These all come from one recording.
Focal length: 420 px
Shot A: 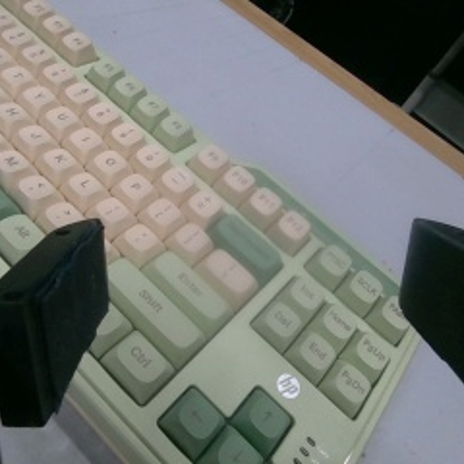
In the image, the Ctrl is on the left.
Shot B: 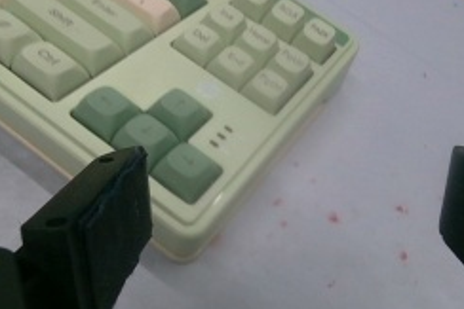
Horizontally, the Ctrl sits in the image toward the left.
